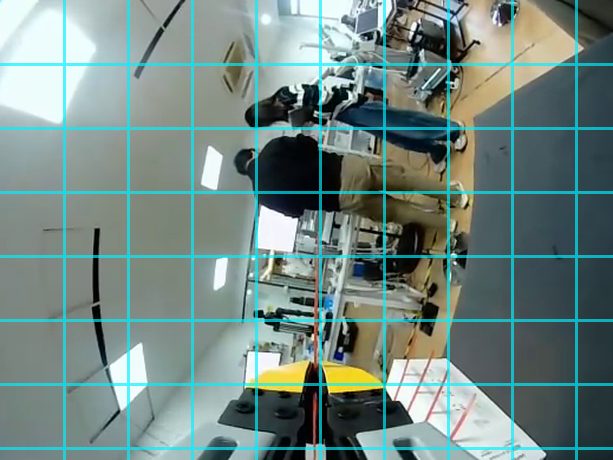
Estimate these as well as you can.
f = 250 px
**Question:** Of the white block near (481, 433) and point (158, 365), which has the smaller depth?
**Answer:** the white block near (481, 433)

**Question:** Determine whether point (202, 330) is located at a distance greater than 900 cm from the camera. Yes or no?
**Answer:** no

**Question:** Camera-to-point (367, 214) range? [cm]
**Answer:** 160 cm

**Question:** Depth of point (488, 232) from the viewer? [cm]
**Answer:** 32 cm

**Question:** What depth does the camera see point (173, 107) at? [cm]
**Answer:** 209 cm

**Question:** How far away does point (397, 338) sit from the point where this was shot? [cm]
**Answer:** 216 cm

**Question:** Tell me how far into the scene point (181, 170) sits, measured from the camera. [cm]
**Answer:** 262 cm

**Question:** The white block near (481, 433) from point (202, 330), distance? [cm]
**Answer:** 444 cm

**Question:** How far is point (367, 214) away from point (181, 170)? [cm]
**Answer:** 222 cm

